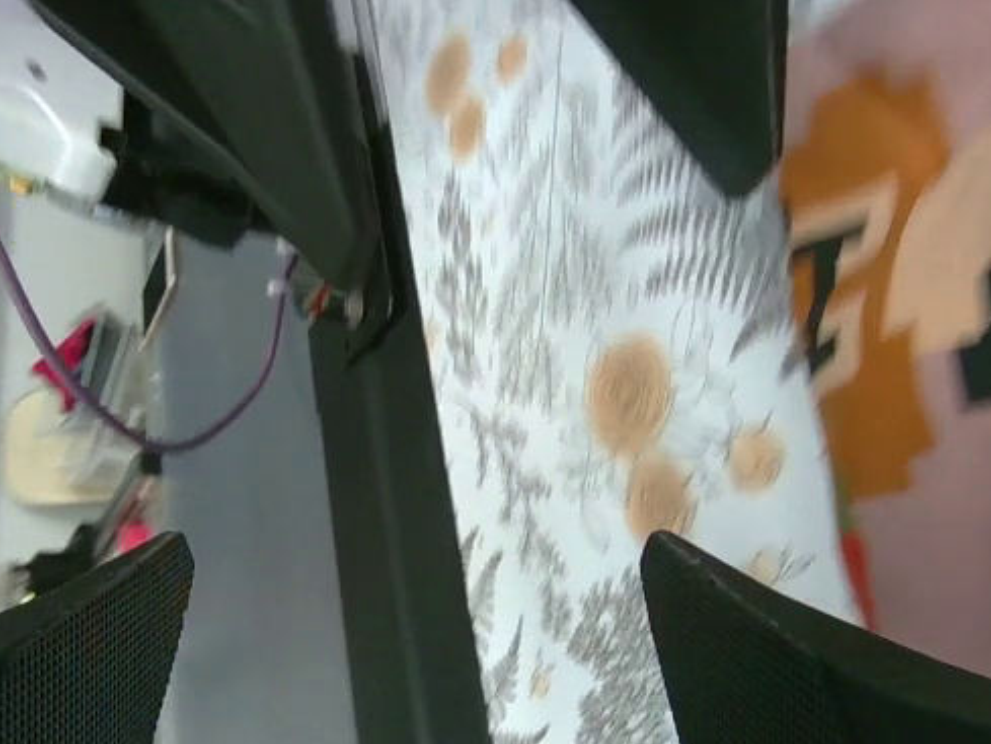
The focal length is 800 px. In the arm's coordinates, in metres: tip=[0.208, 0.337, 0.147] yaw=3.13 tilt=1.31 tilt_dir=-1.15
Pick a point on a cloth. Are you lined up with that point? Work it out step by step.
Cloth: pixel (929, 116)
Going straight down, the gripper lands at: (812, 566)
Offset right in the picture ≈ 0.056 m
Offset up in the picture ≈ 0.096 m
Picture right, in the arm's axes = (cos(yaw), sin(yaw)) = (cos(3.13), sin(3.13)) = (-1.000, 0.012)
Picture up, in the arm's axes = (-sin(yaw), cos(yaw)) = (-0.012, -1.000)
Move = offset right × picture right + offset up × picture up = 0.056 × (-1.000, 0.012) + 0.096 × (-0.012, -1.000) = (-0.057, -0.095) m
Goal = tip + move = (0.208, 0.337) + (-0.057, -0.095) = (0.151, 0.242) m
Distance to move = √((-0.057)² + (-0.095)²) = 0.111 m
Lined up (within 0.02 m)? 0.111 ≥ 0.02, so no
